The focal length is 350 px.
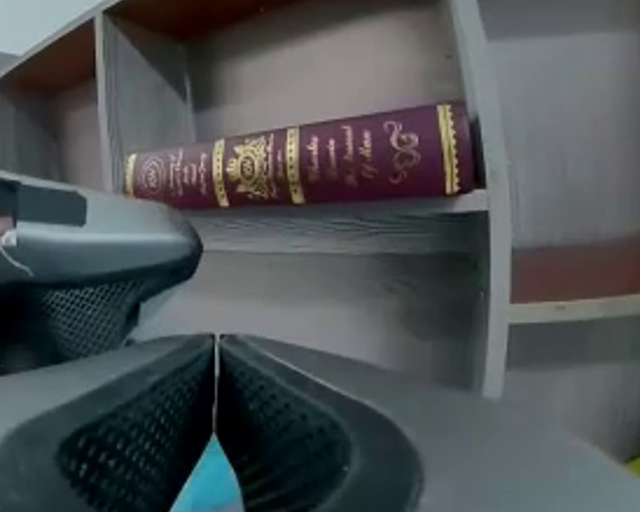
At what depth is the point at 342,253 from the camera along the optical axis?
0.36m

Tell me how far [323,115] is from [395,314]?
210 millimetres

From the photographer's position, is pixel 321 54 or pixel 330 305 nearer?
pixel 321 54

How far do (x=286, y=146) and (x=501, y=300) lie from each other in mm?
148

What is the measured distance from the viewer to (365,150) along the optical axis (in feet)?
0.56

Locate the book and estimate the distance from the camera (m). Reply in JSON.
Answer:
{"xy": [302, 160], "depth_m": 0.179}

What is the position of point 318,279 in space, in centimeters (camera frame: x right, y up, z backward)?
(-0.1, -2.5, -38.2)

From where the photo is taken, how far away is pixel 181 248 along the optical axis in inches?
4.12

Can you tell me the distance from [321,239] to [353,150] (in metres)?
0.18

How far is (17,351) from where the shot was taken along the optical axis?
0.10 m

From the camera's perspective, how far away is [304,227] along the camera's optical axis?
0.35 m

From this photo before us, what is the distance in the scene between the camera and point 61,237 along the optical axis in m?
0.08

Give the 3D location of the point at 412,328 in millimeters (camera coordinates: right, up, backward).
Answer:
(91, -72, -362)

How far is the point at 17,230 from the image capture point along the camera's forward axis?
76 millimetres

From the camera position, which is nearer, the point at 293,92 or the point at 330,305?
the point at 293,92

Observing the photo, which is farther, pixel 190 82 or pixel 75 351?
pixel 190 82

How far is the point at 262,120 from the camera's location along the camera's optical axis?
360mm

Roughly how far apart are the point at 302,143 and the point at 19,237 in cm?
13.9
